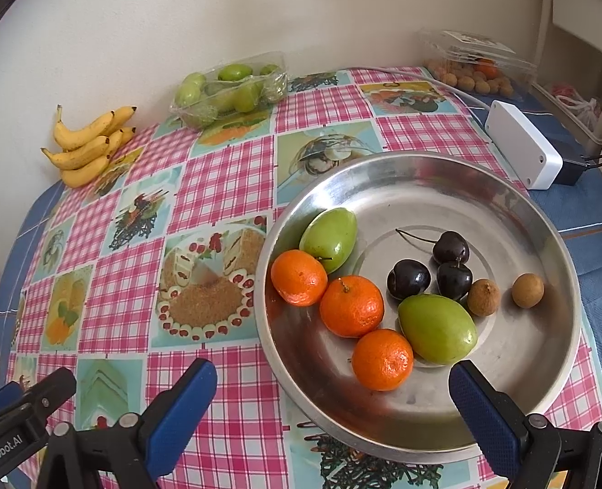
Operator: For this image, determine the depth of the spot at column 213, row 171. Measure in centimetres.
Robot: about 32.6 centimetres
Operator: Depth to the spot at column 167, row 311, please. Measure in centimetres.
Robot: about 22.9 centimetres
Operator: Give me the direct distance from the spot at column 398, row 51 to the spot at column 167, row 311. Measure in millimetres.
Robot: about 533 millimetres
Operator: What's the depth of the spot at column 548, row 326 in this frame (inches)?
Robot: about 5.4 inches
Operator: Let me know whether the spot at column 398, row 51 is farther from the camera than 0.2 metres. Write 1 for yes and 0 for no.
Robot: 1
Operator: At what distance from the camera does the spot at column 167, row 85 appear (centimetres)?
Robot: about 44.1 centimetres
